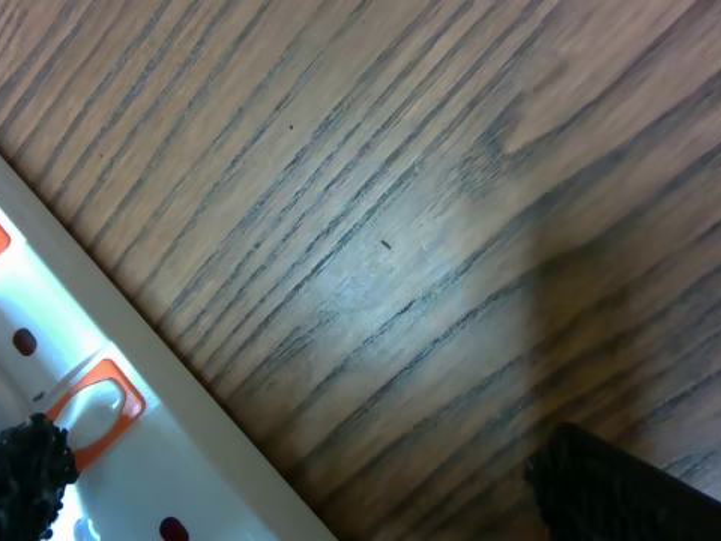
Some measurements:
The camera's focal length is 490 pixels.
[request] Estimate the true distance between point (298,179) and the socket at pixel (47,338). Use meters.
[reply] 0.069
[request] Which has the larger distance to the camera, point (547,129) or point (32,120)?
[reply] point (32,120)
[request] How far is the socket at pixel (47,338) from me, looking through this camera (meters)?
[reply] 0.105
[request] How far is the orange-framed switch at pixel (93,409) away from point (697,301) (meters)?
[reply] 0.124
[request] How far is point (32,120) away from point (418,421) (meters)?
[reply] 0.136
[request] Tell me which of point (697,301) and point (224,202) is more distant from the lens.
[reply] point (224,202)
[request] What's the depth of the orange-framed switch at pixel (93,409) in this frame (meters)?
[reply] 0.101
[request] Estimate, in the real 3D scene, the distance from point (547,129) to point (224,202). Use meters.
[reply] 0.075
